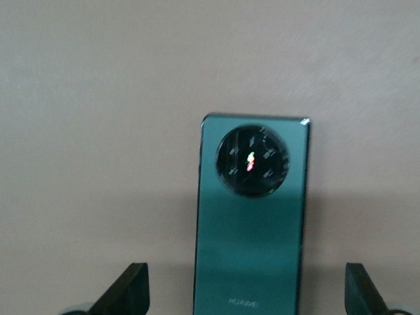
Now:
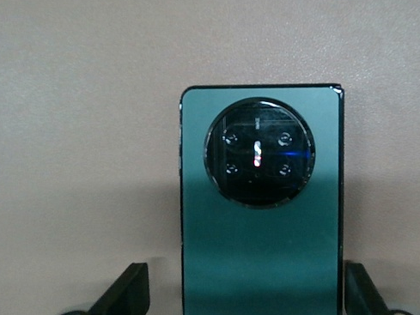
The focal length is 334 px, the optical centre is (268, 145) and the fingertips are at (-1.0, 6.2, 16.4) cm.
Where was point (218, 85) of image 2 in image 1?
[228, 113]
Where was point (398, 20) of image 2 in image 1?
[352, 75]
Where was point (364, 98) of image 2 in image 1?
[326, 128]
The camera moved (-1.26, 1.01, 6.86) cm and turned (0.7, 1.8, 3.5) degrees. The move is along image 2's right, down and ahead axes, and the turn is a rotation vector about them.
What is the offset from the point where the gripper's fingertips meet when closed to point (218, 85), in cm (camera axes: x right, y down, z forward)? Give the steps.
Match in image 1: (228, 113)
Lens distortion: small
With the camera's turn undone = (228, 113) rotated by (-0.7, -1.8, -3.5) degrees = (216, 120)
Parallax in y = 120 - 85 = 35 px
Pixels from centre = 120 - 145 = -25 px
Depth = (focal length * move down - pixels from centre * move ahead) / parallax = (334 * 1.01 - (-25) * 6.86) / 35 = (337.34 - (-171.5)) / 35 = 508.84 / 35 = 14.5 cm
Right of the camera = (x - centre x) * depth / focal length = (218 - 268) * 14.5 / 334 = -2.2 cm
Down from the camera = (y - centre y) * depth / focal length = (85 - 145) * 14.5 / 334 = -2.6 cm
From the fingertips = (right, down, depth) - fingertips = (-2.2, -2.6, 14.5) - (-1.0, 6.2, 16.4) = (-1.2, -8.8, -1.9) cm
If I closed now, would that point be between the fingertips? no
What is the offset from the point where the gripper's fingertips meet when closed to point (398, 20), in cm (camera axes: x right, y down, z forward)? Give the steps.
Match in image 1: (352, 75)
Lens distortion: small
With the camera's turn undone = (352, 75) rotated by (-0.7, -1.8, -3.5) degrees = (336, 75)
Parallax in x = 336 - 398 = -62 px
Pixels from centre = 336 - 268 = 68 px
Depth = (focal length * move right - pixels from centre * move ahead) / parallax = (334 * (-1.26) - 68 * 6.86) / (-62) = (-420.84 - 466.48) / (-62) = -887.32 / (-62) = 14.3 cm
Right of the camera = (x - centre x) * depth / focal length = (398 - 268) * 14.3 / 334 = 5.6 cm
Down from the camera = (y - centre y) * depth / focal length = (20 - 145) * 14.3 / 334 = -5.4 cm
From the fingertips = (right, down, depth) - fingertips = (5.6, -5.4, 14.3) - (-1.0, 6.2, 16.4) = (6.6, -11.6, -2.1) cm
If I closed now, would that point be between the fingertips? no
